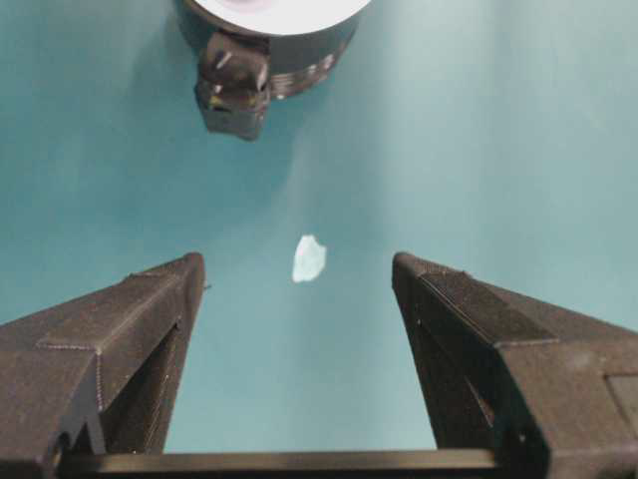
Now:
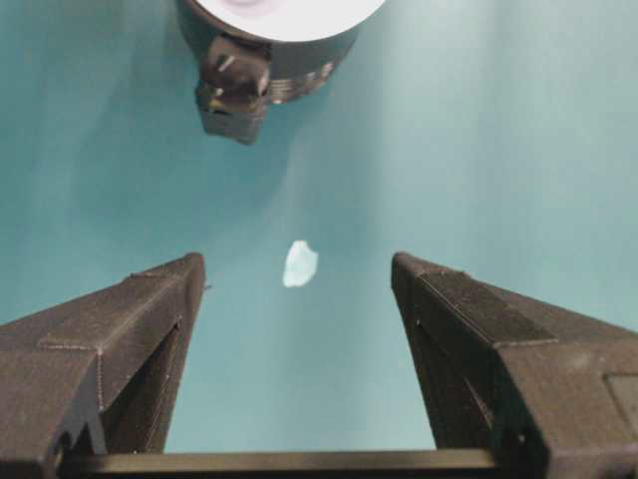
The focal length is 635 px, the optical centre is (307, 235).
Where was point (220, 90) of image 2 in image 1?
[219, 87]
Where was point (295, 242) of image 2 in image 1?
[303, 237]
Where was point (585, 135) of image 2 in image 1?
[593, 120]
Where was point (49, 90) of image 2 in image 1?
[51, 93]
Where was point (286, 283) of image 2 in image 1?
[295, 278]
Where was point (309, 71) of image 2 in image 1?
[310, 64]
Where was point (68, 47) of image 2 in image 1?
[68, 49]
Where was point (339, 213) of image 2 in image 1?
[345, 207]
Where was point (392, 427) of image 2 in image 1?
[404, 421]
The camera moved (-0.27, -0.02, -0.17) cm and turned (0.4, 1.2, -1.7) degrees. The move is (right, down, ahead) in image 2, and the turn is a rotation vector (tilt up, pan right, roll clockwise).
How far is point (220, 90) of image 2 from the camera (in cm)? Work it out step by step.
In image 1: (219, 87)
Lens distortion: small
Corrected for the turn = (219, 87) rotated by (-0.4, -1.2, 1.7) degrees = (210, 88)
Parallax in x = 210 − 220 = -10 px
Pixels from centre = 210 − 307 = -97 px
Depth = (focal length × move right − pixels from centre × move ahead) / parallax = (635 × (-0.27) − (-97) × (-0.17)) / (-10) = (-171.45 − 16.49) / (-10) = -187.94 / (-10) = 18.8 cm
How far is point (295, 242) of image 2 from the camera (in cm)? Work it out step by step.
In image 1: (303, 237)
Lens distortion: small
Corrected for the turn = (303, 237) rotated by (-0.4, -1.2, 1.7) degrees = (290, 241)
Parallax in x = 290 − 295 = -5 px, too small to triangulate
Depth ≈ 25.3 cm
